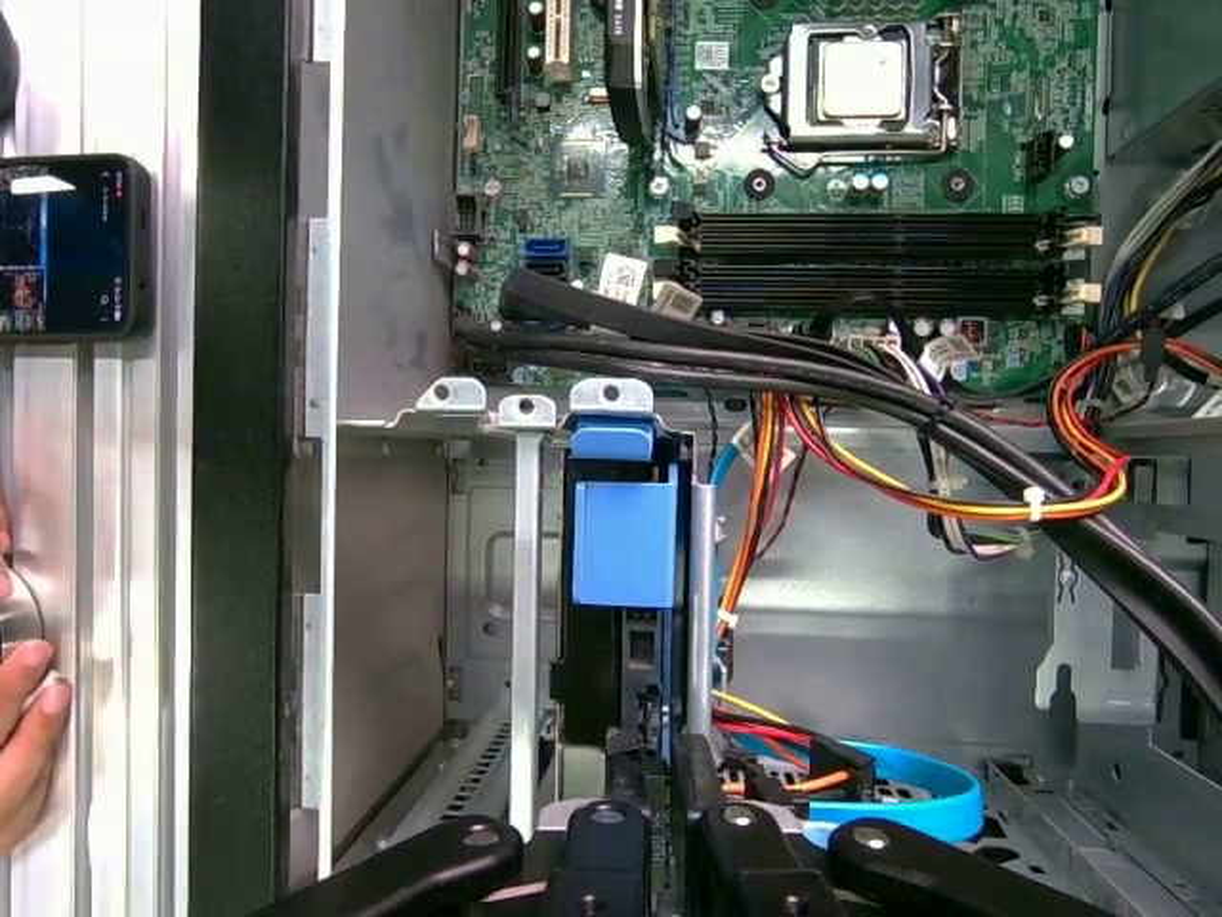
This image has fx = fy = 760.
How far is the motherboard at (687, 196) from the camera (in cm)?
29.0
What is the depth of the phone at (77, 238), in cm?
32.6
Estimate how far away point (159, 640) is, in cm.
33.9
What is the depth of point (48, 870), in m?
0.34
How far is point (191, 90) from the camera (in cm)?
33.4
